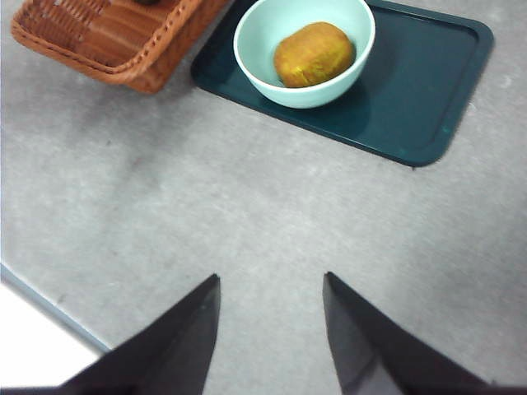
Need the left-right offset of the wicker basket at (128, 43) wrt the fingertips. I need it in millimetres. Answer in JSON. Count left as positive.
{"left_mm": 164}
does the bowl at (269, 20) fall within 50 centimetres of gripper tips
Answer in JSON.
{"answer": true}
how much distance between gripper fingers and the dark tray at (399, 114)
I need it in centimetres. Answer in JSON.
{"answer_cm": 26.3}
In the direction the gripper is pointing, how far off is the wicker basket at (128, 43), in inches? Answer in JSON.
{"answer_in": 14.4}
